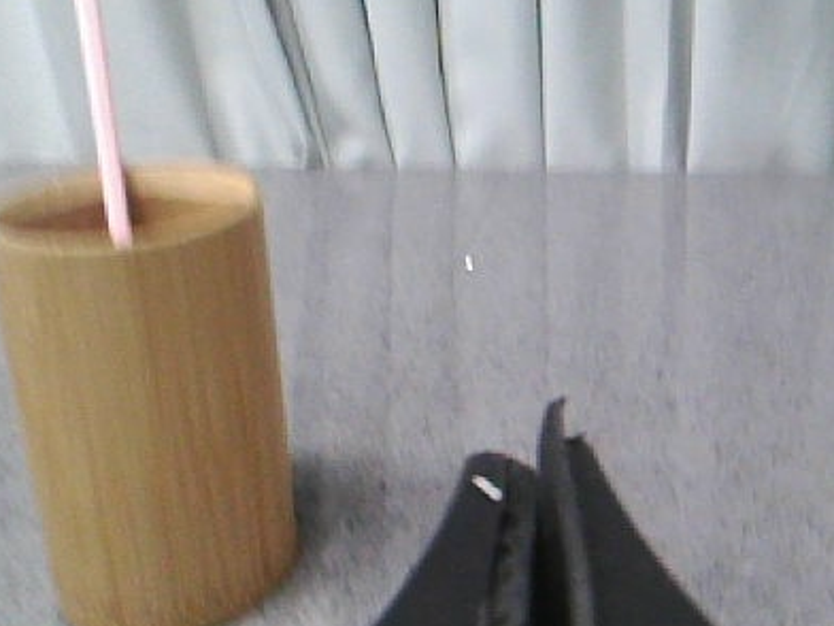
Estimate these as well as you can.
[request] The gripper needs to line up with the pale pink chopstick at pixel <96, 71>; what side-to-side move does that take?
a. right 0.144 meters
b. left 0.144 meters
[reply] b
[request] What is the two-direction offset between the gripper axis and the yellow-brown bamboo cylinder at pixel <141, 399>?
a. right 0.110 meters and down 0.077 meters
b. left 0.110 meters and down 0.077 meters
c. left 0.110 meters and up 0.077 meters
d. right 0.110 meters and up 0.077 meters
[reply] b
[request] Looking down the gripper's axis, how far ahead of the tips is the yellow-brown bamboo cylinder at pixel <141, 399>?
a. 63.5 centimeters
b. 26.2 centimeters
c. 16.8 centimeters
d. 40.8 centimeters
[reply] c
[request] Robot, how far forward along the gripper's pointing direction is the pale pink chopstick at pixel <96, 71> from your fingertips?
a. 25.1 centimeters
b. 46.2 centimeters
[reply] a
